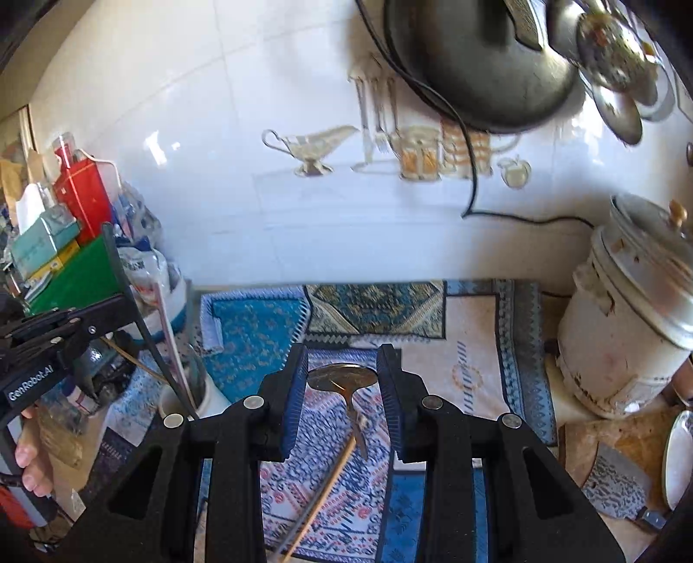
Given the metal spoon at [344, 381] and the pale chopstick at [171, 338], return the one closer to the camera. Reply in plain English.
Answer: The metal spoon is the nearer one.
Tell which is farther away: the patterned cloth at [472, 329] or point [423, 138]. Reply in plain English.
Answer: The patterned cloth at [472, 329], it's more distant.
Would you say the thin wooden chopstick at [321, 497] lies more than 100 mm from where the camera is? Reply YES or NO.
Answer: YES
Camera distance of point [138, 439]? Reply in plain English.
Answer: Close to 314 mm.
